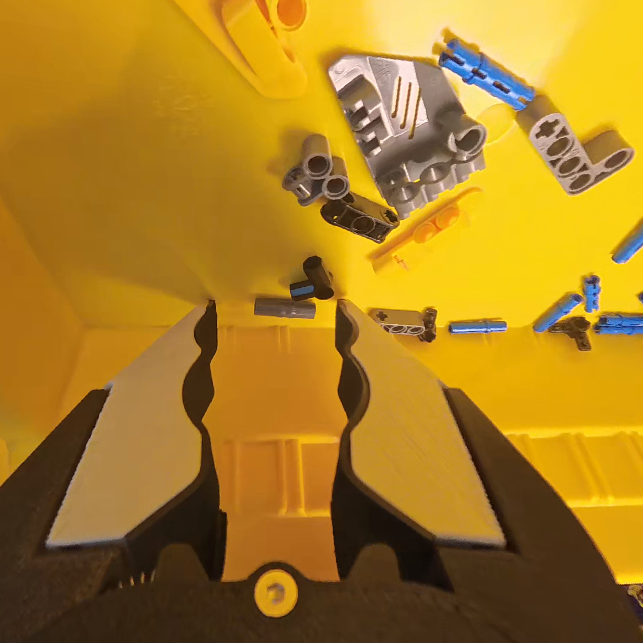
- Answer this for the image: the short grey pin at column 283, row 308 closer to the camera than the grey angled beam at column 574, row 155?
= No
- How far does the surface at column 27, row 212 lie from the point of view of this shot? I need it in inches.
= 4.2
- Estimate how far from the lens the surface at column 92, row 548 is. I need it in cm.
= 5.6
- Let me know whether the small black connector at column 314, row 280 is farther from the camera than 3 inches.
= Yes
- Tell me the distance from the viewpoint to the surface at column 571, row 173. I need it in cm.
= 11.2
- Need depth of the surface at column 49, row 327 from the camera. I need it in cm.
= 12.9
